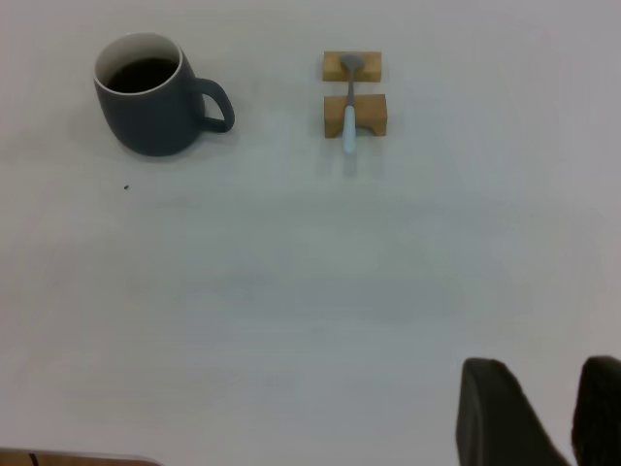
The Euclidean distance from the spoon seen at (352, 62) to the cup seen at (149, 91) measures 21.4cm.
Side to side, the width of the cup seen at (149, 91) is about 8.8cm.
For the cup seen at (149, 91) versus the spoon seen at (352, 62), closer to the camera is the cup.
